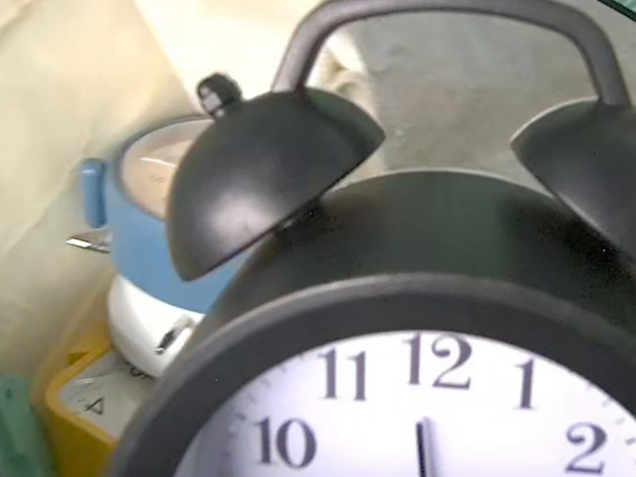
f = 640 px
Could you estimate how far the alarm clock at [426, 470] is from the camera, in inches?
Approximately 3.2 in.
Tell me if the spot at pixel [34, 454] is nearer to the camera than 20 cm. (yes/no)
No
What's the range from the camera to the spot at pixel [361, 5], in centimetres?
Depth: 10.6 cm.
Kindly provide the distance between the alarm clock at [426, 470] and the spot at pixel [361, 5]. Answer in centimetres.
6.9 cm or so.
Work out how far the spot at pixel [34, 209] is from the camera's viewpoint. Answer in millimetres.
Maybe 332 mm.
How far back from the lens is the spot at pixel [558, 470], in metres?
Maybe 0.078 m.
